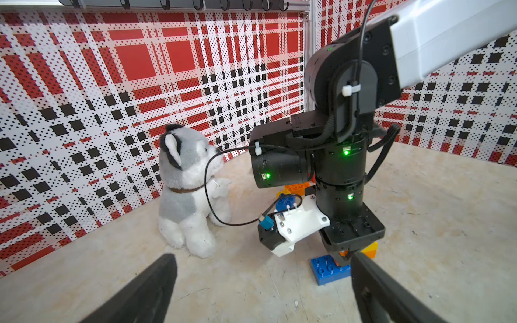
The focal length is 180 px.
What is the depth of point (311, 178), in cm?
20.4
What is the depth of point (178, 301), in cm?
29.8
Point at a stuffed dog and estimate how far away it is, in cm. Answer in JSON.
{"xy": [187, 151], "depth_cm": 30.9}
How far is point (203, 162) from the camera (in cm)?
32.7
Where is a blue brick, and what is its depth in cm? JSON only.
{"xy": [327, 273], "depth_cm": 29.0}
